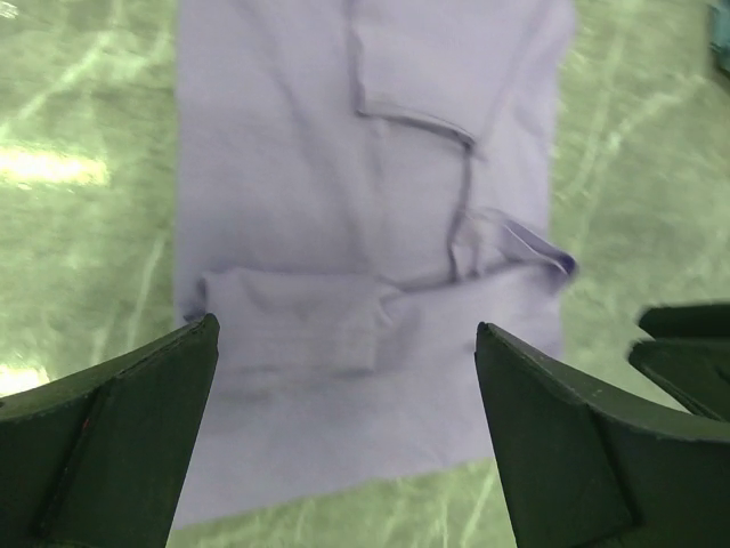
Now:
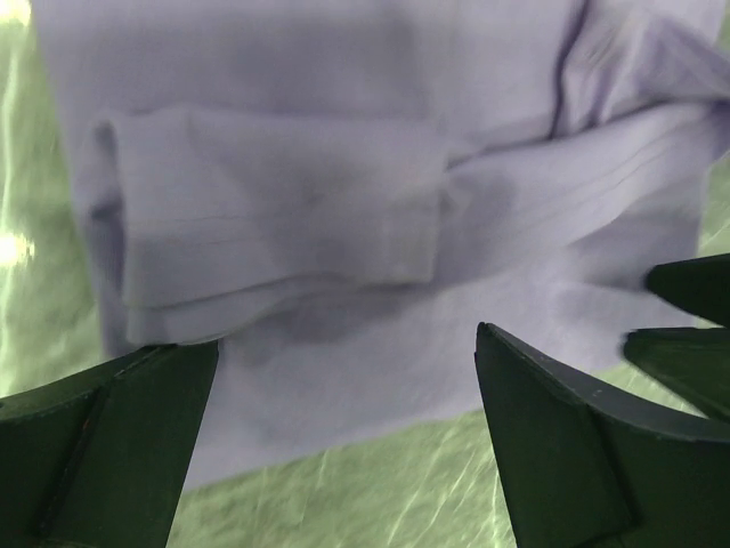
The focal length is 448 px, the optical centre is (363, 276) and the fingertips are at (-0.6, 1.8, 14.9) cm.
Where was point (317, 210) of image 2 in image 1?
[303, 324]
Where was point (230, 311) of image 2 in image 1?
[249, 380]
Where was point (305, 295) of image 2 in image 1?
[296, 376]
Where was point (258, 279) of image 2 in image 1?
[269, 362]
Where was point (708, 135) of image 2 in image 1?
[547, 284]
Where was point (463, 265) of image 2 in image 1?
[394, 362]
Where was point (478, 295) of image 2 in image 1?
[409, 383]
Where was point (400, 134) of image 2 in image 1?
[353, 282]
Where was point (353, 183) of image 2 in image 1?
[324, 309]
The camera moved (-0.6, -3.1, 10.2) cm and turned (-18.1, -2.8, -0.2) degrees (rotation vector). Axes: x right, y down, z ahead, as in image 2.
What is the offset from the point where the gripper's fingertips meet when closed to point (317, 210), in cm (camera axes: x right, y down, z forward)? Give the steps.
In image 1: (303, 324)
Lens distortion: small
Corrected for the turn = (303, 324) rotated by (18.1, 2.8, 0.2) degrees = (325, 181)
Disparity in y = 181 - 210 = -29 px
Pixels from centre = 181 - 276 = -95 px
Depth = (focal length * move down - pixels from centre * move ahead) / disparity = (448 * (-3.1) - (-95) * 10.2) / (-29) = (-1388.8 - (-969)) / (-29) = -419.8 / (-29) = 14.5 cm
Right of the camera = (x - centre x) * depth / focal length = (317 - 363) * 14.5 / 448 = -1.5 cm
Down from the camera = (y - centre y) * depth / focal length = (210 - 276) * 14.5 / 448 = -2.1 cm
Offset = (right, down, depth) - fingertips = (-1.5, -2.1, 14.5) - (-0.6, 1.8, 14.9) = (-0.9, -3.9, -0.4) cm
Would closing now pinch that exact spot? no
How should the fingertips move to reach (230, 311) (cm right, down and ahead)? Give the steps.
In image 1: (249, 380)
Lens distortion: small
Corrected for the turn = (249, 380) rotated by (18.1, 2.8, 0.2) degrees = (274, 236)
Disparity in y = 236 - 311 = -75 px
Pixels from centre = 236 - 276 = -40 px
Depth = (focal length * move down - pixels from centre * move ahead) / disparity = (448 * (-3.1) - (-40) * 10.2) / (-75) = (-1388.8 - (-408)) / (-75) = -980.8 / (-75) = 13.1 cm
Right of the camera = (x - centre x) * depth / focal length = (230 - 363) * 13.1 / 448 = -3.9 cm
Down from the camera = (y - centre y) * depth / focal length = (311 - 276) * 13.1 / 448 = 1.0 cm
Offset = (right, down, depth) - fingertips = (-3.9, 1.0, 13.1) - (-0.6, 1.8, 14.9) = (-3.3, -0.8, -1.8) cm
Would closing now pinch that exact spot? no
